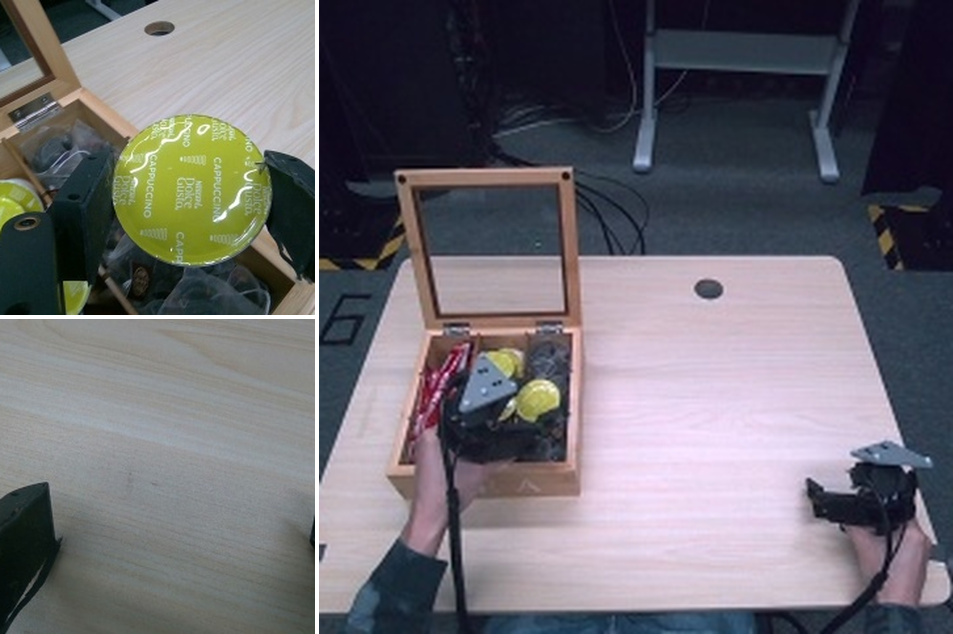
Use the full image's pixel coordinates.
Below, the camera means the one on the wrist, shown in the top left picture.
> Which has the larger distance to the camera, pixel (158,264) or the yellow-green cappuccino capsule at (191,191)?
pixel (158,264)
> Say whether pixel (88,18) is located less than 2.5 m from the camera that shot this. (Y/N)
Y
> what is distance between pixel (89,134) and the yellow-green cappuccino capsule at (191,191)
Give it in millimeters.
160 mm
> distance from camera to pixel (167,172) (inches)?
3.4 in
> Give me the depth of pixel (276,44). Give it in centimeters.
40.6 cm
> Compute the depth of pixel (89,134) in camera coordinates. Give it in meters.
0.228 m
